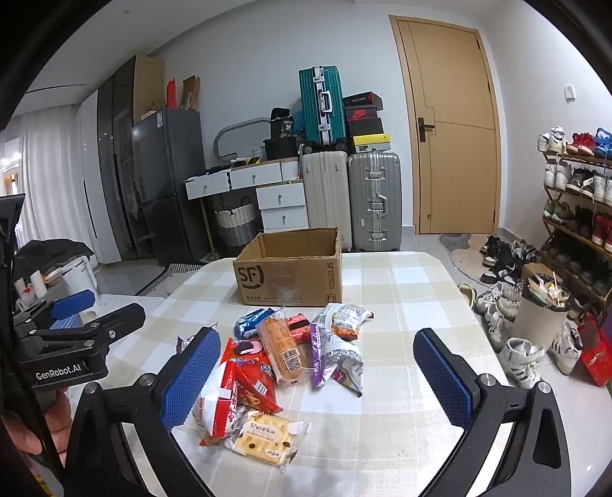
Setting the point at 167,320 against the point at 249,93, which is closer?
the point at 167,320

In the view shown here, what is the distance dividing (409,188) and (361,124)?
0.931m

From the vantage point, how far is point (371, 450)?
0.205 m

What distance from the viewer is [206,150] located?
222.4cm

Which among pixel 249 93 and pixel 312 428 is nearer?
pixel 312 428

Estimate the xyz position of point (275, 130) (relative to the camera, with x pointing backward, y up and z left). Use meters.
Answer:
(-1.675, 1.106, 0.341)

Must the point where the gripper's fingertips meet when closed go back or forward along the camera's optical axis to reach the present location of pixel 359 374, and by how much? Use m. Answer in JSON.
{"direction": "forward", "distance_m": 0.160}

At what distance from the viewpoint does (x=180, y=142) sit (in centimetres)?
183.4

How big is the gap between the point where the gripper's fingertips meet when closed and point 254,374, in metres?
0.188

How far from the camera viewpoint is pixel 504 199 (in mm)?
2118

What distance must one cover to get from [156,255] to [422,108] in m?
3.340

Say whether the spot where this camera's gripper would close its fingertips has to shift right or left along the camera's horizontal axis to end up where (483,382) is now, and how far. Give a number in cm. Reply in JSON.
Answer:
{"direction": "right", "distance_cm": 5.8}

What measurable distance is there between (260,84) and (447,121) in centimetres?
200.6

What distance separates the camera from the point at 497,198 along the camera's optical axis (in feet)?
7.035

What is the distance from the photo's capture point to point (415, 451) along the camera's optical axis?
7.56 inches

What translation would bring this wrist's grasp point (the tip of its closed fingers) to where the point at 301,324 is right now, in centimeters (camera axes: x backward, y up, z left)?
(-27.1, -6.7, 2.8)

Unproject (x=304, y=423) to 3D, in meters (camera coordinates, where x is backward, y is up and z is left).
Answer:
(-0.248, -0.199, 0.016)

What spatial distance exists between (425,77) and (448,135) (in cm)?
69.1

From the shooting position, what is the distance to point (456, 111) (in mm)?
1779

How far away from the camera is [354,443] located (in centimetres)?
21.7

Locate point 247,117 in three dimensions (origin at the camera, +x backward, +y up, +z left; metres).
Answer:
(-2.048, 1.567, 0.736)

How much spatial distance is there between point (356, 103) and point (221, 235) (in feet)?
5.524

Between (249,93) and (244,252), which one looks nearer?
(244,252)

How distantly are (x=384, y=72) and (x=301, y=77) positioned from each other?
96.7cm

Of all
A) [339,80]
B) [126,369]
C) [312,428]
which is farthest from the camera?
[339,80]

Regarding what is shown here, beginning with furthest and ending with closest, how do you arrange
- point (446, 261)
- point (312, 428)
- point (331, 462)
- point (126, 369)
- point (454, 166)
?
point (454, 166), point (446, 261), point (126, 369), point (312, 428), point (331, 462)

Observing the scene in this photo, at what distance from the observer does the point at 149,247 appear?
2285mm
